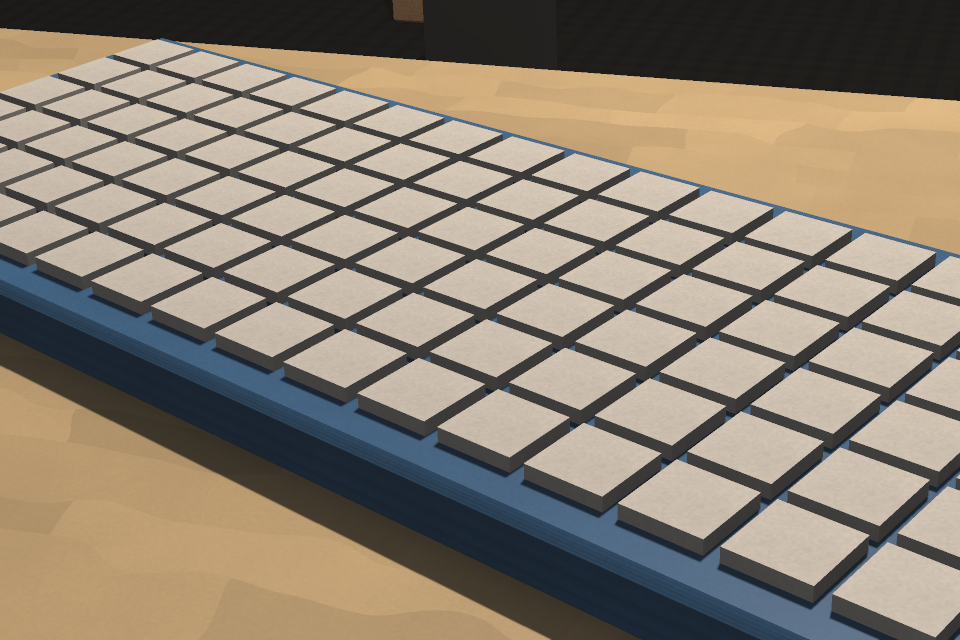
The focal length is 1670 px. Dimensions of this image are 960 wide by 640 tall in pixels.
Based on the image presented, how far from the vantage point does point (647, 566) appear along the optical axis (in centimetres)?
25.0

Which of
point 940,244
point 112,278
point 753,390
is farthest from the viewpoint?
point 940,244

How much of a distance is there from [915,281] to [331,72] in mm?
224

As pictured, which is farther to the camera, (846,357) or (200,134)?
(200,134)

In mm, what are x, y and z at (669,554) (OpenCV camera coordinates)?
(29, 36, 253)

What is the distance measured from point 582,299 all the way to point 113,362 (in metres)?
0.093

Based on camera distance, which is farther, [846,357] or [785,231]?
[785,231]

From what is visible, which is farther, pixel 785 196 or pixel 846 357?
pixel 785 196

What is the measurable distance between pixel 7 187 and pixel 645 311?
0.158 m

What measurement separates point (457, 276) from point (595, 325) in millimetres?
33

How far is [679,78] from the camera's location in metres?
2.271

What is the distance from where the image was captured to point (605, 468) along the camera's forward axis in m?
0.269

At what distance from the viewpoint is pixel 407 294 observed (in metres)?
0.335

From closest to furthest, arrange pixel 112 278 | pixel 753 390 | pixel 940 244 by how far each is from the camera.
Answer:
pixel 753 390 < pixel 112 278 < pixel 940 244

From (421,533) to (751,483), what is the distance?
5.6 cm

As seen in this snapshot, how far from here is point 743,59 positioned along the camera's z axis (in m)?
2.331

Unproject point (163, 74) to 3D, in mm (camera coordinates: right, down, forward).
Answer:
(-86, -67, 452)

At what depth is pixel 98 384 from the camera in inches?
13.21

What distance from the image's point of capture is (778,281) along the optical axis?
328 millimetres

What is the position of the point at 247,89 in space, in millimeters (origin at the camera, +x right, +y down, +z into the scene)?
(-61, -61, 439)

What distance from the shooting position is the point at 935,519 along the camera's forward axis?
253mm

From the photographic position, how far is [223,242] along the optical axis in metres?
0.353

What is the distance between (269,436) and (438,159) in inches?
4.35
